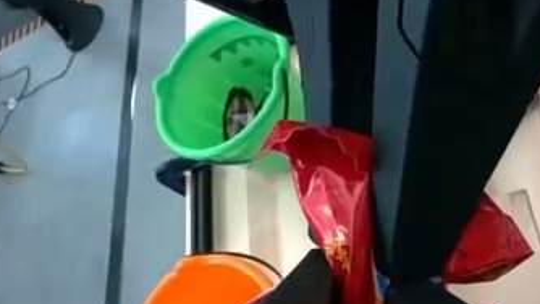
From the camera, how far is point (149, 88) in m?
2.25

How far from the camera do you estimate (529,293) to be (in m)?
0.43

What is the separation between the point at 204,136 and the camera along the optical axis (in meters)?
0.61

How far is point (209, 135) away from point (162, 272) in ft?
4.28

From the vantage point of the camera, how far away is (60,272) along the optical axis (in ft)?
6.89

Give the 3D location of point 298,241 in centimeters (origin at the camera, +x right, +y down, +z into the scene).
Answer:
(3.2, 9.9, 57.5)

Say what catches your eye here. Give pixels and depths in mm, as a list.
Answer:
- red crinkly packet [338,267]: 92 mm

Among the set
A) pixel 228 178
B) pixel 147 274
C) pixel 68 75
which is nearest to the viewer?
pixel 228 178

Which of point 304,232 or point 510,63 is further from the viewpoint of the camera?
point 304,232

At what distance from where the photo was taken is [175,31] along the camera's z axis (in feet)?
7.57

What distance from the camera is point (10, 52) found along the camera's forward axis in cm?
302.4

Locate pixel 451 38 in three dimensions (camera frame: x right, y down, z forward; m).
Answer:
(0.030, -0.019, 0.086)

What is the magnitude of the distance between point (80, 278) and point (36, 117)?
0.99 m

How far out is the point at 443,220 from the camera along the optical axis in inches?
3.57

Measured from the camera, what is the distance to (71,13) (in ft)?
8.42

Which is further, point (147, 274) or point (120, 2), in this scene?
point (120, 2)

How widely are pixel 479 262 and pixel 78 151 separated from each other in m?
2.41

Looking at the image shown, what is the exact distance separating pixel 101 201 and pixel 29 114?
2.736ft
